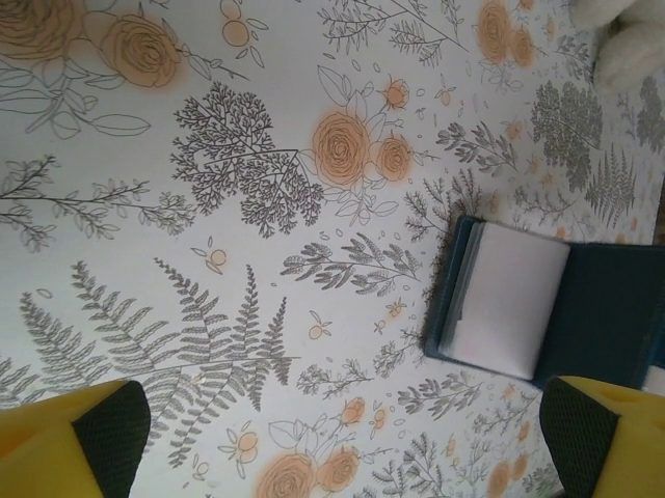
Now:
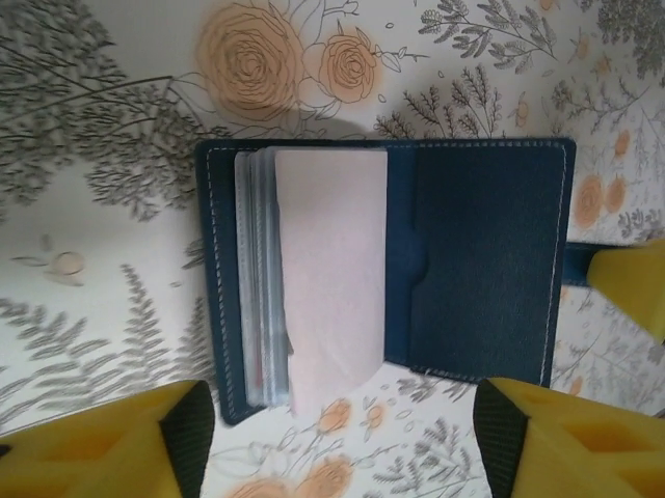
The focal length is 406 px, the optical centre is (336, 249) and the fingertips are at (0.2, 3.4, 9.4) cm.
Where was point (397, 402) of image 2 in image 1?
[395, 410]
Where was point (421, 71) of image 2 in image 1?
[435, 166]
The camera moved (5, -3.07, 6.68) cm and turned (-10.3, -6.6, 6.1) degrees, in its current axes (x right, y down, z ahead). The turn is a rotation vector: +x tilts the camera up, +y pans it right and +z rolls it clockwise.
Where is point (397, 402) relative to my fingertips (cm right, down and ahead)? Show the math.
Same point in image 1: (395, 410)
Lens distortion: small
With the camera's turn undone = (395, 410) rotated by (10.3, 6.6, -6.1) degrees = (452, 324)
Shift in y = 324 - 402 = -78 px
Pixels from centre = 324 - 249 = 75 px
Depth = (focal length * move down - pixels from centre * move ahead) / shift = (406 * (-3.07) - 75 * 6.68) / (-78) = (-1246.42 - 501) / (-78) = -1747.42 / (-78) = 22.4 cm
Right of the camera = (x - centre x) * depth / focal length = (397 - 336) * 22.4 / 406 = 3.4 cm
Down from the camera = (y - centre y) * depth / focal length = (402 - 249) * 22.4 / 406 = 8.4 cm
Offset = (right, down, depth) - fingertips = (3.4, 8.4, 22.4) - (0.2, 3.4, 9.4) = (3.2, 5.0, 13.0) cm
Is that point where the fingertips would close? no
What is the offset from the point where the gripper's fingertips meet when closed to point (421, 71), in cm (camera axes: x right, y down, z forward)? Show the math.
Same point in image 1: (435, 166)
Lens distortion: small
With the camera's turn undone = (435, 166) rotated by (10.3, 6.6, -6.1) degrees = (479, 68)
Shift in x = 479 - 421 = 58 px
Pixels from centre = 479 - 336 = 143 px
Depth = (focal length * move right - pixels from centre * move ahead) / shift = (406 * 5 - 143 * 6.68) / 58 = (2030 - 955.24) / 58 = 1074.76 / 58 = 18.5 cm
Right of the camera = (x - centre x) * depth / focal length = (421 - 336) * 18.5 / 406 = 3.9 cm
Down from the camera = (y - centre y) * depth / focal length = (71 - 249) * 18.5 / 406 = -8.1 cm
Offset = (right, down, depth) - fingertips = (3.9, -8.1, 18.5) - (0.2, 3.4, 9.4) = (3.7, -11.5, 9.1) cm
Is that point where the fingertips would close? no
